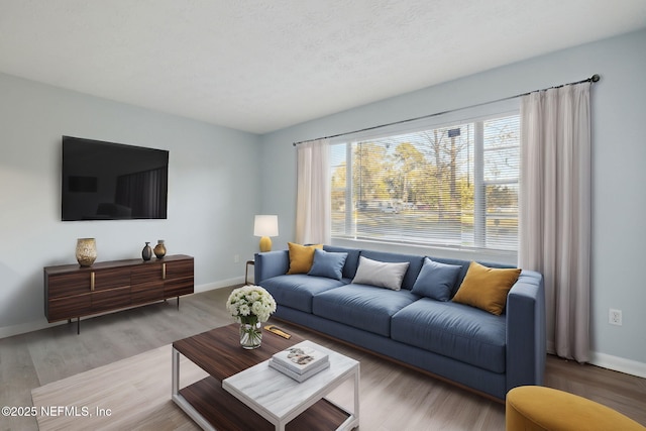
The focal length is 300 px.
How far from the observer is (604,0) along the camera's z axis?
199 centimetres

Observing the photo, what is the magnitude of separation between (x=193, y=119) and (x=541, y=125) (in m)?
4.32

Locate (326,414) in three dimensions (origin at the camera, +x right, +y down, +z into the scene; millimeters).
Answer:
(21, 1170, 1788)

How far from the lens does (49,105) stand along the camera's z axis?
3.28 meters

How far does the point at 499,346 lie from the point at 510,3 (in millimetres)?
2243

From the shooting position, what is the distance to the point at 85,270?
313cm

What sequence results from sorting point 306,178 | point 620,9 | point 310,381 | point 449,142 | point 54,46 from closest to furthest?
point 310,381 → point 620,9 → point 54,46 → point 449,142 → point 306,178

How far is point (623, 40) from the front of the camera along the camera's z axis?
2379mm

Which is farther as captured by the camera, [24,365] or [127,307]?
[127,307]

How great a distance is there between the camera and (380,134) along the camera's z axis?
12.6 feet

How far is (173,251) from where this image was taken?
4.33m

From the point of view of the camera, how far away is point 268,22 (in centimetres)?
221

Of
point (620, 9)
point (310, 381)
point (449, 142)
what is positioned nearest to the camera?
point (310, 381)

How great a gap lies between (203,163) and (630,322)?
5.07 m

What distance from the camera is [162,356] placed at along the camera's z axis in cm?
262

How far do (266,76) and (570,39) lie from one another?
265 cm

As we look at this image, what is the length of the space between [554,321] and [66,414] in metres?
3.63

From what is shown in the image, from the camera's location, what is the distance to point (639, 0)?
78.4 inches

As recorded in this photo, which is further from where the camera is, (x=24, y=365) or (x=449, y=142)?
(x=449, y=142)

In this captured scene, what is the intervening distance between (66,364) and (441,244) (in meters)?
3.61

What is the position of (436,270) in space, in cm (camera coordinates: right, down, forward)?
(107, 51, 286)

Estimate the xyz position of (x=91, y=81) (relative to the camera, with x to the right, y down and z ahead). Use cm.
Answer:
(-243, -141, 319)
